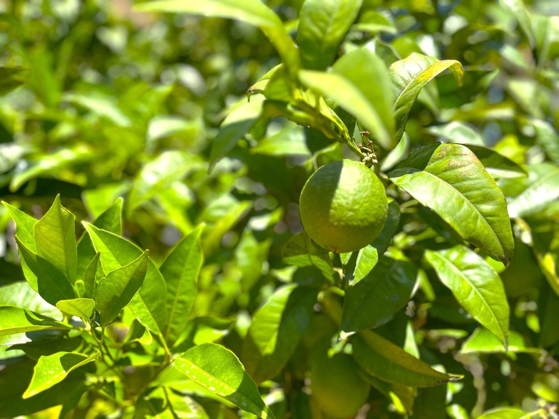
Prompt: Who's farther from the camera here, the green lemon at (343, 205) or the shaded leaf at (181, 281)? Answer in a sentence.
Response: In terms of distance to the camera, between the green lemon at (343, 205) and the shaded leaf at (181, 281) the larger belongs to the shaded leaf.

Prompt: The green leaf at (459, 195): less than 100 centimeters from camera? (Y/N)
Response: Y

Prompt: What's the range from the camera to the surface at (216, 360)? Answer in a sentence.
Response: The distance from the camera to the surface at (216, 360) is 46.0 centimeters.

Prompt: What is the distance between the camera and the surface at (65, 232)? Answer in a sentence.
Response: The surface at (65, 232) is at a depth of 45.4 centimeters.

